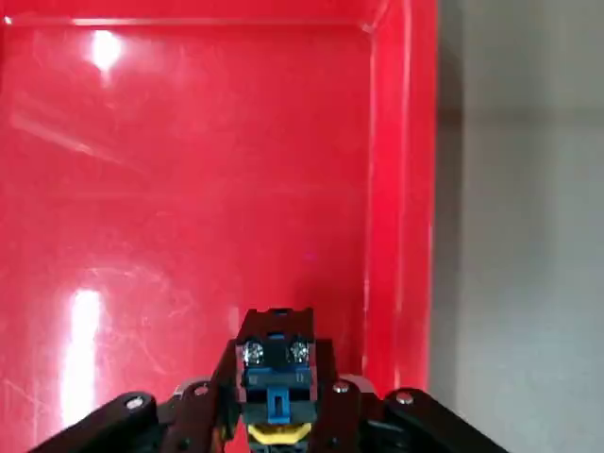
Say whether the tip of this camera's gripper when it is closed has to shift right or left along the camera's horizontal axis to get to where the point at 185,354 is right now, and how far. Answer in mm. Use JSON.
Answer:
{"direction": "left", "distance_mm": 53}

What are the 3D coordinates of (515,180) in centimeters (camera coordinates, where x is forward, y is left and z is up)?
(19.0, -11.1, 2.5)

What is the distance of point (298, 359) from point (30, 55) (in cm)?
21.8

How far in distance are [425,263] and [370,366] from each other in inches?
2.40

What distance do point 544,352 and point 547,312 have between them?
0.066 feet

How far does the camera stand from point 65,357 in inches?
7.59

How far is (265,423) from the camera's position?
13.5cm

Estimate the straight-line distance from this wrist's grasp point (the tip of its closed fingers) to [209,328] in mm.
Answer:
53

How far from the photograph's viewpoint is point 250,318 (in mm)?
153

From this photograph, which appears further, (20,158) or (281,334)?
(20,158)

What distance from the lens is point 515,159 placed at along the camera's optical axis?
190mm

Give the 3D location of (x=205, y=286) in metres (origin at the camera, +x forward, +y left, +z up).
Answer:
(0.191, 0.051, -0.031)

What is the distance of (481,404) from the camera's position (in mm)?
185

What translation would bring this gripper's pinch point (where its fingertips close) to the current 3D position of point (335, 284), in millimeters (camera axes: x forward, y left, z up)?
(32, -25, 26)

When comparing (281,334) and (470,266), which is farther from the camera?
(470,266)

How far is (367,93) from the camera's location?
19.2 cm

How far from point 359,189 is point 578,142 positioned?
118mm

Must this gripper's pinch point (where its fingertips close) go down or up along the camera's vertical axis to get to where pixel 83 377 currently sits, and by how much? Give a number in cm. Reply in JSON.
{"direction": "down", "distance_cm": 2.4}

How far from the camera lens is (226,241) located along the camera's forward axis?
0.192 metres

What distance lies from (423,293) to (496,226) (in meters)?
0.064

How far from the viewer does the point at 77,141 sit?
199 mm

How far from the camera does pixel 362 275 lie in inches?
7.36

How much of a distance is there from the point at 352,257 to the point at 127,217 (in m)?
0.121

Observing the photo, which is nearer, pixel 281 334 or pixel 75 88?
pixel 281 334

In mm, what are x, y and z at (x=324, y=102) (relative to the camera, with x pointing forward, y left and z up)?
(193, -11, 67)
